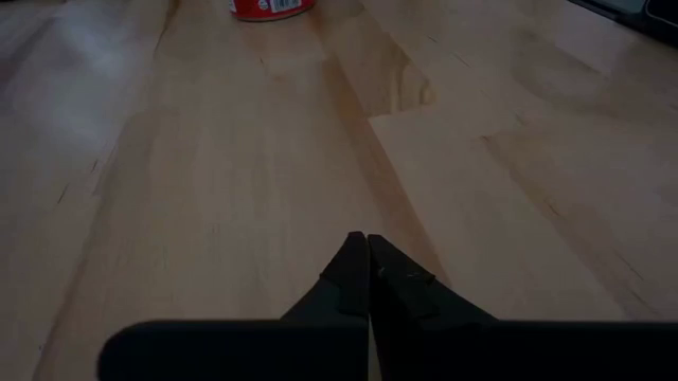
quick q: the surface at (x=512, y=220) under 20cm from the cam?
yes
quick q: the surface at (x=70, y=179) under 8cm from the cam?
no
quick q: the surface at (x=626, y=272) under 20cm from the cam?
yes
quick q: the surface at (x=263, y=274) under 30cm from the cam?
yes
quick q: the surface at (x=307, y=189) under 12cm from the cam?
no
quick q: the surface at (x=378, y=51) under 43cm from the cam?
yes
